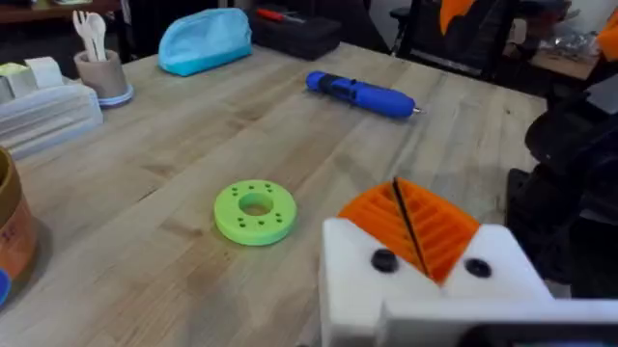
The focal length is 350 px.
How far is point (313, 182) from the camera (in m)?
0.458
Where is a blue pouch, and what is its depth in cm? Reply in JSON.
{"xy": [207, 38], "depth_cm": 68.3}
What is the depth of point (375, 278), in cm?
10.4
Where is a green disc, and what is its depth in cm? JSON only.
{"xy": [254, 203], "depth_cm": 40.7}
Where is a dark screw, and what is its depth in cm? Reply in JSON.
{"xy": [384, 263], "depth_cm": 10.9}
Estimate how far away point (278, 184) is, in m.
0.447
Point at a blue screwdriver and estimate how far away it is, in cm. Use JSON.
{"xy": [387, 101], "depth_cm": 61.0}
